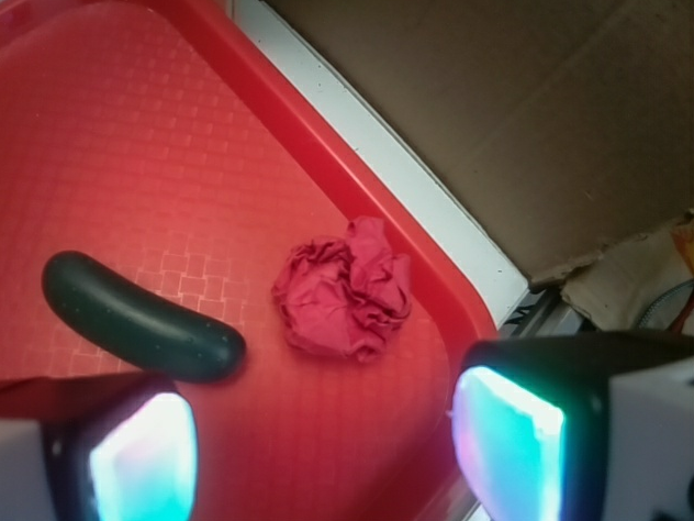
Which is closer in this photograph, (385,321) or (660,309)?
(385,321)

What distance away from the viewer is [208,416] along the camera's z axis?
132 mm

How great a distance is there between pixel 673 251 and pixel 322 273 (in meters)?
0.20

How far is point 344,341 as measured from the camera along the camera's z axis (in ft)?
0.42

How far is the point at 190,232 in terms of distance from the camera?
152 mm

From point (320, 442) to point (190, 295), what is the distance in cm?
7.9

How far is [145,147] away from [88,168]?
26mm

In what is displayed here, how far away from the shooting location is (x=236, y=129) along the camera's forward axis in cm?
17.3

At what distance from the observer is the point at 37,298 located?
0.417 feet

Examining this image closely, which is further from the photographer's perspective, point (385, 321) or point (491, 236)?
point (491, 236)

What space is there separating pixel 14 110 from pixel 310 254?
15.3 centimetres

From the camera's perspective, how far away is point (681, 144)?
11.2 cm

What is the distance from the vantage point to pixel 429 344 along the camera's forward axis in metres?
0.17

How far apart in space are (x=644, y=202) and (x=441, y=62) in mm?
98

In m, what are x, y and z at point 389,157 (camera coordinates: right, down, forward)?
(0.022, -0.054, 0.193)

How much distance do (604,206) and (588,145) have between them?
0.085 ft

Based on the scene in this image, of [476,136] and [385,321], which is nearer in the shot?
[385,321]

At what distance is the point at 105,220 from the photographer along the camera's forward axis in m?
0.14

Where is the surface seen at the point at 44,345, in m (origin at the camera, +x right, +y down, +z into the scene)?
(-0.113, 0.032, 0.123)

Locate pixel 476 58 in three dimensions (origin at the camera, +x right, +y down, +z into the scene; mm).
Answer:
(53, -82, 146)

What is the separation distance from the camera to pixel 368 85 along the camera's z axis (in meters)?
0.19
